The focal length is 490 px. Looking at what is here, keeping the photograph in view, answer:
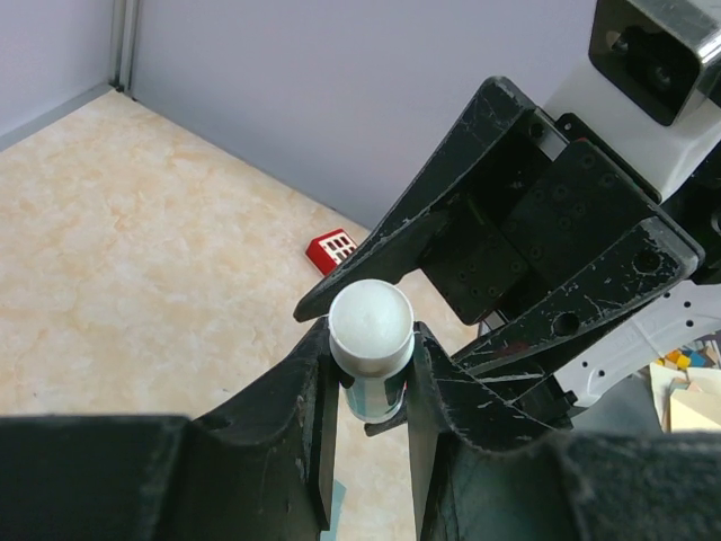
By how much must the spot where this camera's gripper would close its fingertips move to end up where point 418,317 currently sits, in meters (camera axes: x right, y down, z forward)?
(0.087, 0.053, 0.604)

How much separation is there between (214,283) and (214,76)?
37.5 cm

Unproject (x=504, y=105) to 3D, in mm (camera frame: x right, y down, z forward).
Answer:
(53, -61, 179)

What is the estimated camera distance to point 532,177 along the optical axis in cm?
20.0

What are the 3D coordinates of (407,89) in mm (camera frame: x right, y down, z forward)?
(70, -270, 726)

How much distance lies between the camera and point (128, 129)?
2.462ft

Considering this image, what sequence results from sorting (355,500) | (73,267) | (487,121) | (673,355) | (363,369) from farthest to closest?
(673,355) > (73,267) > (355,500) > (487,121) > (363,369)

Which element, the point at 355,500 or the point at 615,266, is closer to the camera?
the point at 615,266

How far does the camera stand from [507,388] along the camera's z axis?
0.656 ft

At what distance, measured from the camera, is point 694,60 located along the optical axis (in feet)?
0.438

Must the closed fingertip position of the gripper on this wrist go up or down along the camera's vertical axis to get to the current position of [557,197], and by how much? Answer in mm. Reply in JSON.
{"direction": "up", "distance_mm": 47}

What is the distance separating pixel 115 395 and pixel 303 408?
19.43 inches

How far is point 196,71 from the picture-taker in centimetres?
80.1

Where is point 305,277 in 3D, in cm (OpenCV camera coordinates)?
(-7.9, 1.1, 70.8)

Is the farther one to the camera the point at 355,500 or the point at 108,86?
the point at 108,86

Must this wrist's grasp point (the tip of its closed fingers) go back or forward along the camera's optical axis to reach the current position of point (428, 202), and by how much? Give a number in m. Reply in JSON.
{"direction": "forward", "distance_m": 0.043}

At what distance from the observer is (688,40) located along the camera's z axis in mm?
133

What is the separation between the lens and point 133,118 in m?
0.768

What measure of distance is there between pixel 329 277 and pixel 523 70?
0.596 meters

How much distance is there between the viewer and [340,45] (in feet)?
2.341

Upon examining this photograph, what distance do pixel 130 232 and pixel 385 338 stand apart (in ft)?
2.007

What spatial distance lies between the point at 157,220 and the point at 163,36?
330 millimetres

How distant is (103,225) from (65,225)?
4.1cm

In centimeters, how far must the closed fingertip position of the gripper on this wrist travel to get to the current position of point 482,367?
5.1

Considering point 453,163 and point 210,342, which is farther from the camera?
point 210,342

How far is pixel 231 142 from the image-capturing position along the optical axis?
0.864m

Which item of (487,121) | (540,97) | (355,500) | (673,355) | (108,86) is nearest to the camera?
(487,121)
